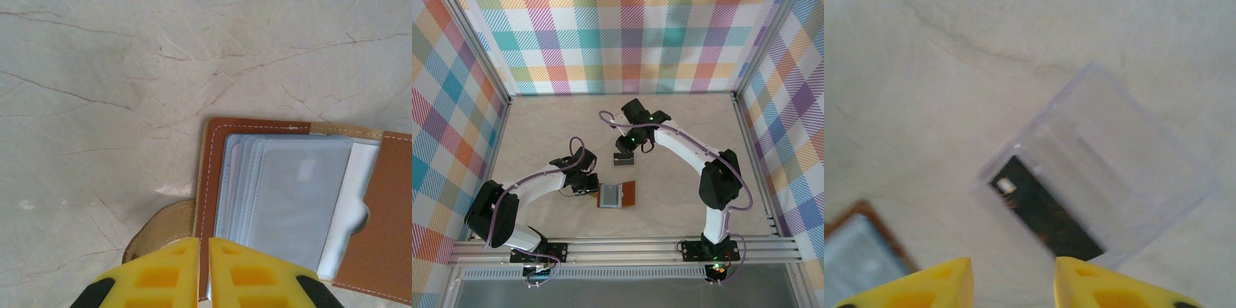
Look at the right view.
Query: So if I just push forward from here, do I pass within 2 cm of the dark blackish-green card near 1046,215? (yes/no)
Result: no
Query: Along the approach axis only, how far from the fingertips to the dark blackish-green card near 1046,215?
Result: Around 105 mm to go.
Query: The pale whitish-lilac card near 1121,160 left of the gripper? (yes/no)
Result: no
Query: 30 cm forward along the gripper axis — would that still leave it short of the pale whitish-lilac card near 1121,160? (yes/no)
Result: no
